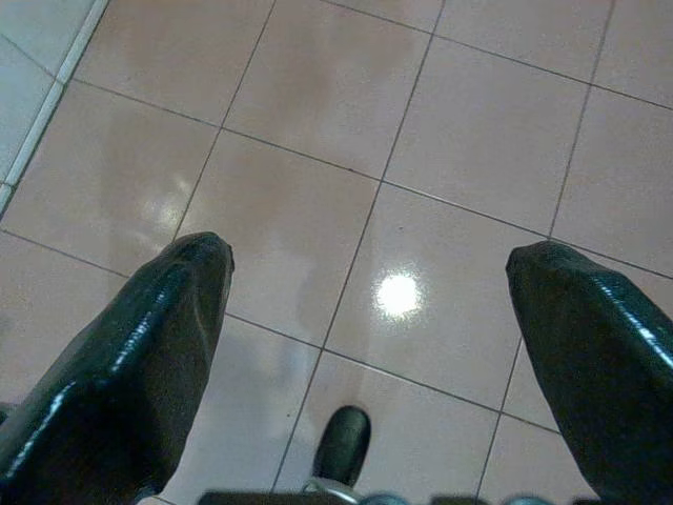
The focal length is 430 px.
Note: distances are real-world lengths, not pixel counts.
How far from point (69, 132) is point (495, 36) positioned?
79.4cm

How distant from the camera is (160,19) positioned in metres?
0.809

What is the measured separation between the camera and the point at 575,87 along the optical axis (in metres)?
0.780

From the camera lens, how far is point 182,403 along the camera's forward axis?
7.3 centimetres

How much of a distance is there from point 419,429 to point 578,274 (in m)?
0.635

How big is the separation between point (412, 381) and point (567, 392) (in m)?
0.615

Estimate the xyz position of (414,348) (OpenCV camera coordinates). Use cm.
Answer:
(12.2, 15.9, 67.1)

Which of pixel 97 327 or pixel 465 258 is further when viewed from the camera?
pixel 465 258

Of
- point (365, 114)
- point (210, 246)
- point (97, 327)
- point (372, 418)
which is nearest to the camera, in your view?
point (97, 327)

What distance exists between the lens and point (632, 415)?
0.203ft

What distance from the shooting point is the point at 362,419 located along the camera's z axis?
64.5 centimetres

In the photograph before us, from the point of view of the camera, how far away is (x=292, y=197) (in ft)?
2.392

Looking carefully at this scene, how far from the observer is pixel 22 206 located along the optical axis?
0.722 metres

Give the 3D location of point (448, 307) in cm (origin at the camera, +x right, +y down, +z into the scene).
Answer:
(17.9, 9.7, 68.5)

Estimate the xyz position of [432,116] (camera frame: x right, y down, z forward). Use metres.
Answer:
(0.171, -0.233, 0.762)

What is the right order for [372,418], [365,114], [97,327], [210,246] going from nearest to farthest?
[97,327] < [210,246] < [372,418] < [365,114]

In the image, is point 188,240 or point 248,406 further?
point 248,406

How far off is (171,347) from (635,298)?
74 mm

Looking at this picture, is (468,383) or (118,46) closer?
(468,383)

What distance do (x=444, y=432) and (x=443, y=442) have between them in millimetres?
13

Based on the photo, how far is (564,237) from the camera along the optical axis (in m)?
0.712

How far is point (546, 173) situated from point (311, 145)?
409 millimetres

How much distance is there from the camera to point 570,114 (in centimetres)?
76.7
